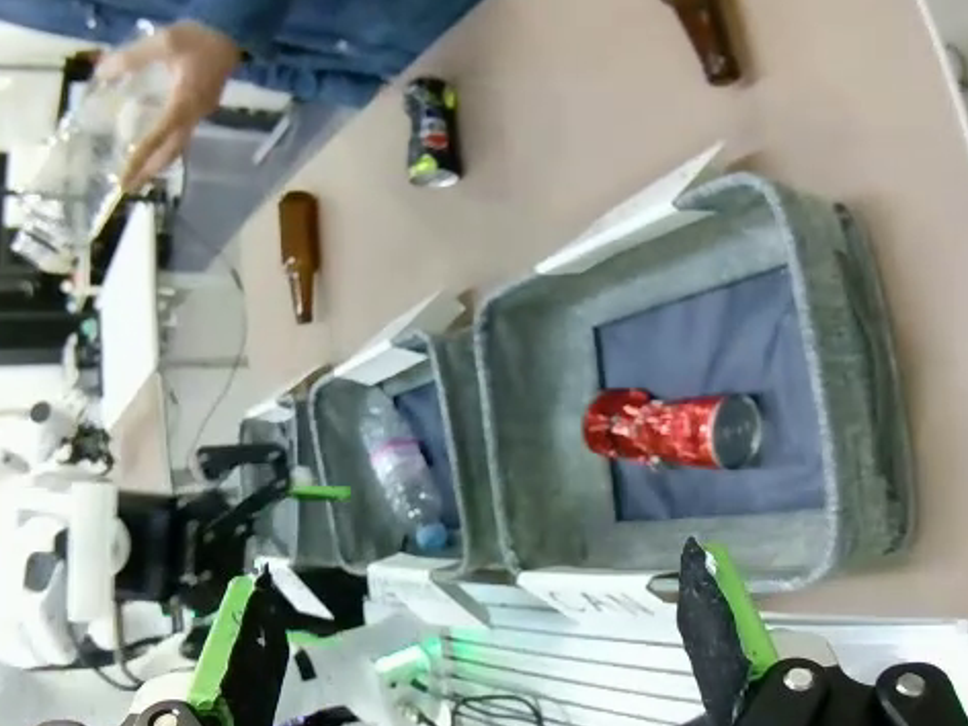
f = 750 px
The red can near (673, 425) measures 43 mm across.
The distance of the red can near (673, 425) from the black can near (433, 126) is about 424 mm.
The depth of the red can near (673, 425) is 484 mm.
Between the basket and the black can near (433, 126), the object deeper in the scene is the black can.
